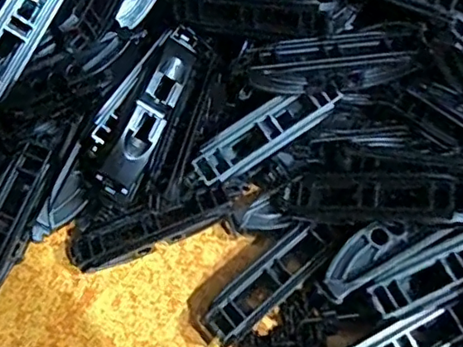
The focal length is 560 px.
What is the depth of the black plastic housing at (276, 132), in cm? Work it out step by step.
Edge pixels: (203, 183), (339, 92)
Real size ≈ 7.2 cm
Size in the image = √((339 − 203)² + (183 − 92)²) = 164 px
Depth = focal length × real size ÷ size in the image = 560 × 7.2 ÷ 164 = 24.6 cm
